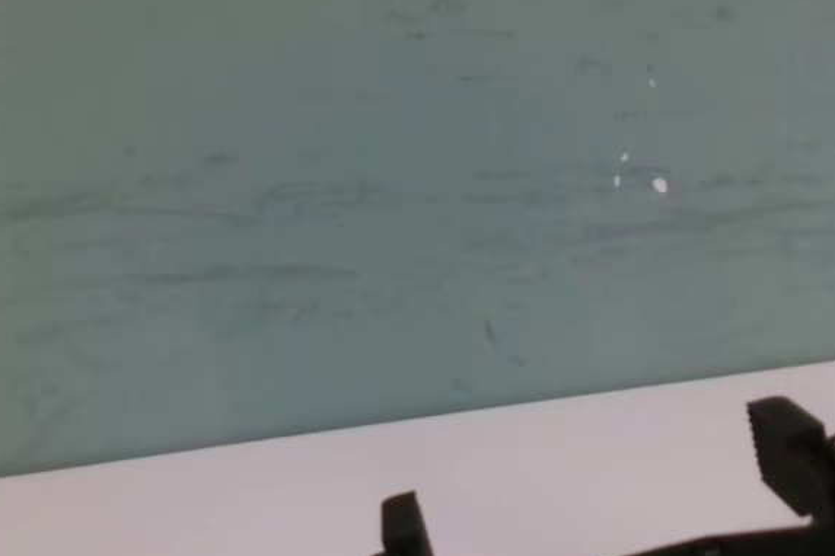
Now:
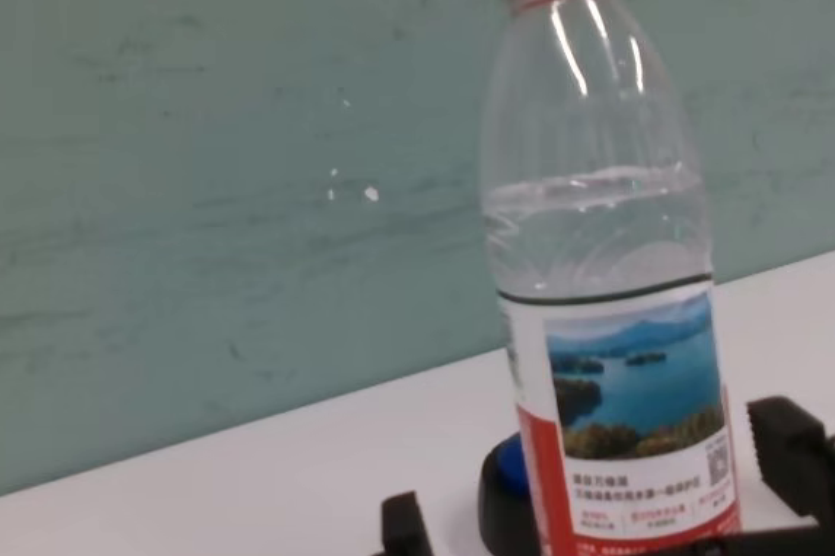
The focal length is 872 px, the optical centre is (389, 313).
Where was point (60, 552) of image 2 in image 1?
[320, 513]
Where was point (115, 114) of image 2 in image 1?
[418, 74]
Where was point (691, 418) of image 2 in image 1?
out of view
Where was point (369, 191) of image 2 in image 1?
[657, 182]
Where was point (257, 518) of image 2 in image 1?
[524, 518]
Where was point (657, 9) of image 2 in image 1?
out of view
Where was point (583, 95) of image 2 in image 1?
out of view
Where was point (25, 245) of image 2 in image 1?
[311, 198]
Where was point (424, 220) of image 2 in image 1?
[713, 220]
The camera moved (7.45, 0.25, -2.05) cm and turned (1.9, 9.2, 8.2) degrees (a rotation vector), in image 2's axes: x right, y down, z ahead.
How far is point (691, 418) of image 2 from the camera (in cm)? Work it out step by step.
In image 1: out of view, so can't triangulate
Depth: about 23.8 cm
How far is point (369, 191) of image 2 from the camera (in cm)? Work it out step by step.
In image 1: (657, 182)
Lens distortion: small
Corrected for the turn = (657, 182) rotated by (-1.9, -9.2, -8.2) degrees = (491, 190)
Disparity in x = 491 - 369 = 122 px
Pixels from centre = 491 - 389 = 102 px
Depth = (focal length * move right - pixels from centre * move ahead) / disparity = (872 * 7.45 - 102 * (-2.05)) / 122 = (6496.4 - (-209.1)) / 122 = 6705.5 / 122 = 55.0 cm
